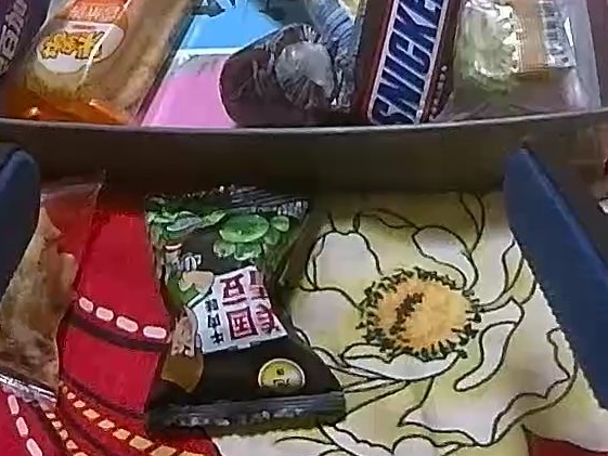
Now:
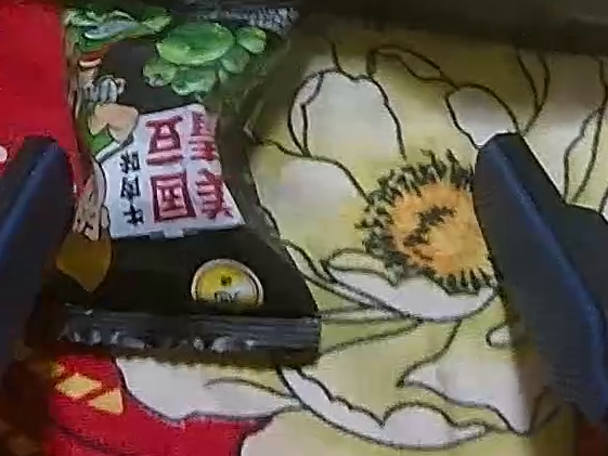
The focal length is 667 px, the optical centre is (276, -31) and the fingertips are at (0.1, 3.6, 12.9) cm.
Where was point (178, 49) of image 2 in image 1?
[233, 233]
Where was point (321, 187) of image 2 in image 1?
[329, 308]
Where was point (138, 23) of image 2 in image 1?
[201, 218]
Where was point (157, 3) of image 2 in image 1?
[213, 204]
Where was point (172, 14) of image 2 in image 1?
[225, 210]
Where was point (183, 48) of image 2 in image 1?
[237, 232]
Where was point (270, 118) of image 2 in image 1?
[295, 270]
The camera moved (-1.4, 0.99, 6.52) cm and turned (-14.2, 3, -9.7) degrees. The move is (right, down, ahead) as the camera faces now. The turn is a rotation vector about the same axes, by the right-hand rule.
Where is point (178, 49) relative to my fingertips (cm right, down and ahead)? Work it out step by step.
Same point in image 1: (233, 233)
Lens distortion: too large to triangulate
Depth by eye ~ 11.6 cm
Right of the camera = (x - centre x) * depth / focal length = (178 - 276) * 11.6 / 667 = -1.7 cm
Down from the camera = (y - centre y) * depth / focal length = (49 - (-31)) * 11.6 / 667 = 1.4 cm
From the fingertips = (right, down, depth) - fingertips = (-1.7, 1.4, 11.6) - (0.1, 3.6, 12.9) = (-1.8, -2.2, -1.3) cm
Between the fingers? no
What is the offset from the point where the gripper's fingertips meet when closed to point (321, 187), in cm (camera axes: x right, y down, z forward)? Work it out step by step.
Same point in image 1: (329, 308)
Lens distortion: significant, but it mostly cancels in the depth
With the camera's turn undone = (329, 308) rotated by (14.2, -3, 9.7) degrees = (251, 121)
Disparity in x = 251 - 321 = -70 px
Pixels from centre = 251 - 276 = -25 px
Depth = (focal length * move right - pixels from centre * move ahead) / disparity = (667 * (-1.4) - (-25) * 6.52) / (-70) = (-933.8 - (-163)) / (-70) = -770.8 / (-70) = 11.0 cm
Right of the camera ~ 0.8 cm
Down from the camera ~ 3.8 cm
From the fingertips = (right, down, depth) - fingertips = (0.8, 3.8, 11.0) - (0.1, 3.6, 12.9) = (0.7, 0.2, -1.9) cm
Between the fingers? yes
